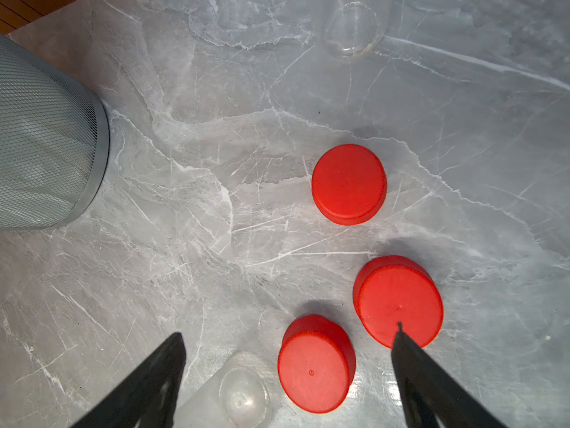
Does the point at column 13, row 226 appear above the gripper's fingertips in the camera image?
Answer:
yes
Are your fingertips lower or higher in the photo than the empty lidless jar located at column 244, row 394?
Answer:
higher
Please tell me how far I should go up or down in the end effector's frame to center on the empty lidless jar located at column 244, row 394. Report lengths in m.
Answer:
down by 0.190 m
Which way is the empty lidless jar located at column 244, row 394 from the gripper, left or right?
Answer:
left
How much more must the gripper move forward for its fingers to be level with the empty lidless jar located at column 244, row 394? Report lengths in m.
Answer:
0.083 m
